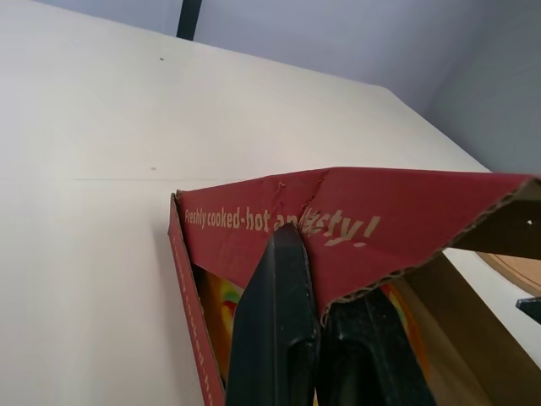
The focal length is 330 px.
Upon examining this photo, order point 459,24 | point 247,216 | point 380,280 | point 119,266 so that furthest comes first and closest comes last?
point 459,24 > point 119,266 > point 247,216 > point 380,280

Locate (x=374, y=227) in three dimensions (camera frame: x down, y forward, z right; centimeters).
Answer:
(0.5, 6.7, 2.1)

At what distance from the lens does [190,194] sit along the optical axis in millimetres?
201

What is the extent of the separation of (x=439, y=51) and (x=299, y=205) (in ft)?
3.21

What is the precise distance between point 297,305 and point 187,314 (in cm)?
15.3

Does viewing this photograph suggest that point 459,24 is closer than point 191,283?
No

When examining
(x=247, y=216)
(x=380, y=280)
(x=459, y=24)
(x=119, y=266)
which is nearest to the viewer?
(x=380, y=280)

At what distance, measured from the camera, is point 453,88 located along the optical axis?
34.19 inches

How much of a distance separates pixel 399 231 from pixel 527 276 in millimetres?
419

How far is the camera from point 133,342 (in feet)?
0.60

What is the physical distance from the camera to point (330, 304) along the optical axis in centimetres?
6.2

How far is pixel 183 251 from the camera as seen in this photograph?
19.7 centimetres

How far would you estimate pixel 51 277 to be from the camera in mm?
192

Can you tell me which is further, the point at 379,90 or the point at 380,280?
the point at 379,90

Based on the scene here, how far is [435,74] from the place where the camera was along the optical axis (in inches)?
35.77

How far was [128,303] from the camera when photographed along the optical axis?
19.6 cm

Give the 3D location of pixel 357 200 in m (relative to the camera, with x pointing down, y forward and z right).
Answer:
(-0.001, 0.075, 0.019)

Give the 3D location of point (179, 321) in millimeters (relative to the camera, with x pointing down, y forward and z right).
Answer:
(72, 198, -56)

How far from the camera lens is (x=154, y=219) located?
25.1cm

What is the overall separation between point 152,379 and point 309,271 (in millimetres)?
148

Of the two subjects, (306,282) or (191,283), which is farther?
(191,283)
